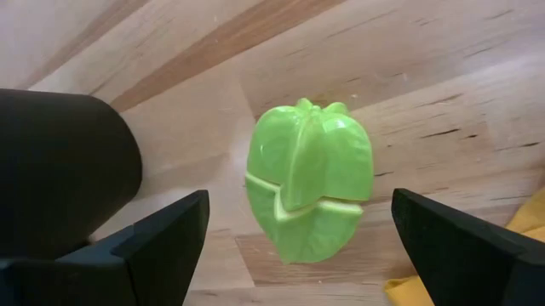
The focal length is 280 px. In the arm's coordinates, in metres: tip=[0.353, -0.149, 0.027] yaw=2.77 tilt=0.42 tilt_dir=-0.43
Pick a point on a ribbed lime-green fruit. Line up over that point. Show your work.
Ribbed lime-green fruit: pixel (310, 191)
Going straight down, the gripper lands at: (304, 200)
Gap right in the image ≈ 0.004 m
Gap up in the image ≈ 0.007 m
Image right, in the arm's axes = (cos(yaw), sin(yaw)) = (cos(2.77), sin(2.77)) = (-0.932, 0.363)
Image up, in the arm's axes = (-sin(yaw), cos(yaw)) = (-0.363, -0.932)
Move = gap right × image right + gap up × image up = 0.004 × (-0.932, 0.363) + 0.007 × (-0.363, -0.932) = (-0.006, -0.005) m
New position = tip + move = (0.353, -0.149) + (-0.006, -0.005) = (0.347, -0.154) m
Length of the move = √((-0.006)² + (-0.005)²) = 0.008 m
Lined up before the move (within 0.02 m)? 0.008 < 0.02, so yes
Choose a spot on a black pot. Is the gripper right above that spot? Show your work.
Black pot: pixel (60, 161)
Going straight down, the gripper lands at: (304, 200)
Gap right in the image ≈ -0.112 m
Gap up in the image ≈ 0.008 m
Image right, in the arm's axes = (cos(yaw), sin(yaw)) = (cos(2.77), sin(2.77)) = (-0.932, 0.363)
Image up, in the arm's axes = (-sin(yaw), cos(yaw)) = (-0.363, -0.932)
Move = gap right × image right + gap up × image up = -0.112 × (-0.932, 0.363) + 0.008 × (-0.363, -0.932) = (0.101, -0.048) m
New position = tip + move = (0.353, -0.149) + (0.101, -0.048) = (0.454, -0.197) m
Length of the move = √(0.101² + (-0.048)²) = 0.112 m
Lined up (within 0.02 m)? 0.112 ≥ 0.02, so no
